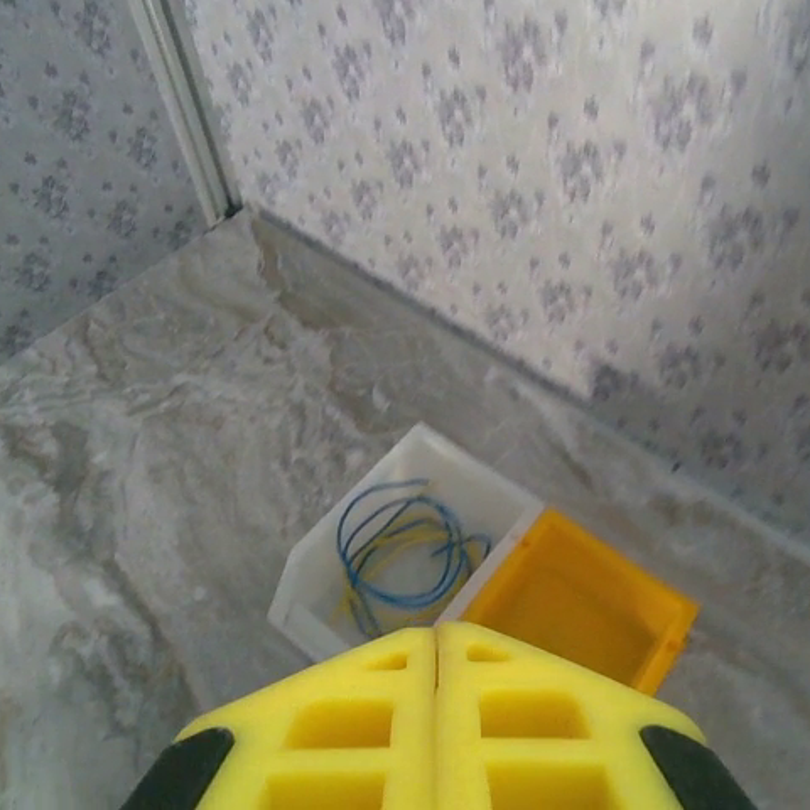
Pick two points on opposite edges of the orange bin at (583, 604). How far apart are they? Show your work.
Physical size ≈ 12.4 cm
Edge pixels: (503, 560), (668, 671)
Size in pixels = sqrt((668 - 503)^2 + (671 - 560)^2) = 199 px
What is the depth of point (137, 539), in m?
0.560
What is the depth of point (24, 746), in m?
0.466
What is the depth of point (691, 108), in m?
0.388
